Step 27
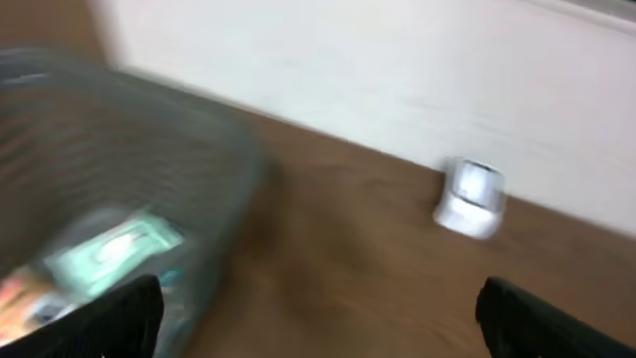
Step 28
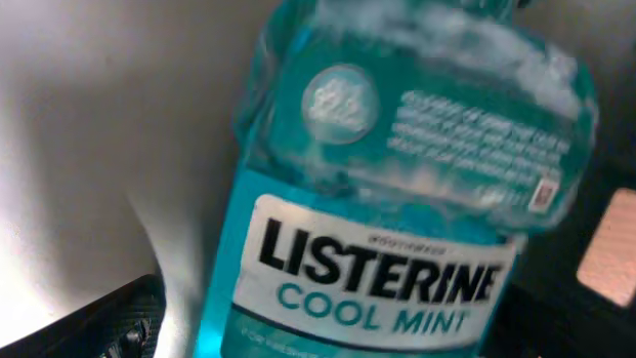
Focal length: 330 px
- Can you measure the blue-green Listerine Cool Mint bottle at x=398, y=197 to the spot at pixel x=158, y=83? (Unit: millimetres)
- 68 millimeters
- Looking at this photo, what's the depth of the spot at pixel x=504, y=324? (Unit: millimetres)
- 77 millimeters
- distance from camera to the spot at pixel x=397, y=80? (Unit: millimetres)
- 56 millimeters
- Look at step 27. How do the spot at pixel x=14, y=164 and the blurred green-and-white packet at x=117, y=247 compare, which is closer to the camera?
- the spot at pixel x=14, y=164
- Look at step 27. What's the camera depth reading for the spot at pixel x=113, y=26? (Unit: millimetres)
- 649 millimeters
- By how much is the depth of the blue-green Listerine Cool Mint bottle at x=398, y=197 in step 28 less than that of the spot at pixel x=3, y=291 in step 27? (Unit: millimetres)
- 339 millimeters
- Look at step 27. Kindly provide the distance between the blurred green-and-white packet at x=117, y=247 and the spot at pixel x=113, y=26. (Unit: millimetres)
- 463 millimeters
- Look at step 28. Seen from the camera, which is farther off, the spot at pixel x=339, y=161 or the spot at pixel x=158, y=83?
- the spot at pixel x=158, y=83
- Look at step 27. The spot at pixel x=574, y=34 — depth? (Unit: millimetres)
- 466 millimeters
